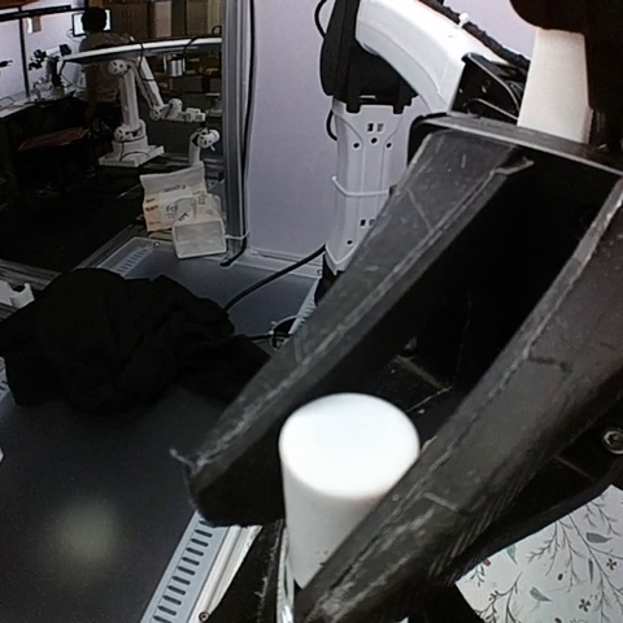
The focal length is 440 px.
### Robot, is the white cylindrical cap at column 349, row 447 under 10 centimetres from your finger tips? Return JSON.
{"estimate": true}

